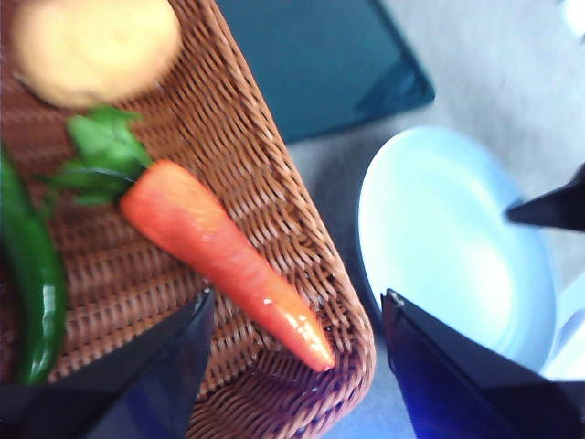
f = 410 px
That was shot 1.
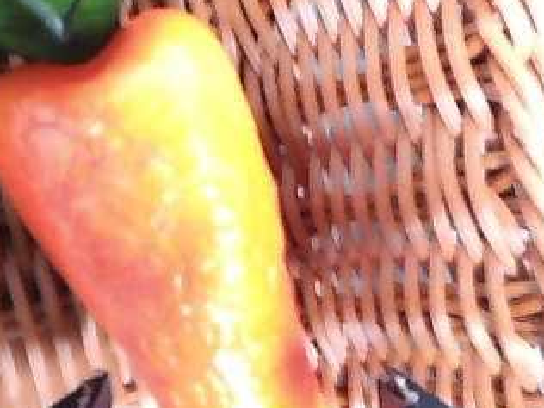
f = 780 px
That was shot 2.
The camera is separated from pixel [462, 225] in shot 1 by 0.396 m.
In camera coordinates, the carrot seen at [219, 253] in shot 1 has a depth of 0.214 m.
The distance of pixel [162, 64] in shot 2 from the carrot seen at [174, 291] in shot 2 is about 0.036 m.
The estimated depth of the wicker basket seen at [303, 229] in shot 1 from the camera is 0.237 m.
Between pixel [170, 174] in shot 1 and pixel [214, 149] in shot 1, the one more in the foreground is pixel [170, 174] in shot 1.
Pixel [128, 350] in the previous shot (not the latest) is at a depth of 0.080 m.
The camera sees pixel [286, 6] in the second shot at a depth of 0.152 m.
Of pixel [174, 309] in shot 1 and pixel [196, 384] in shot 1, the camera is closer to pixel [196, 384] in shot 1.
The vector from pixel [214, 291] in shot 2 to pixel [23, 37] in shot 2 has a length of 0.055 m.
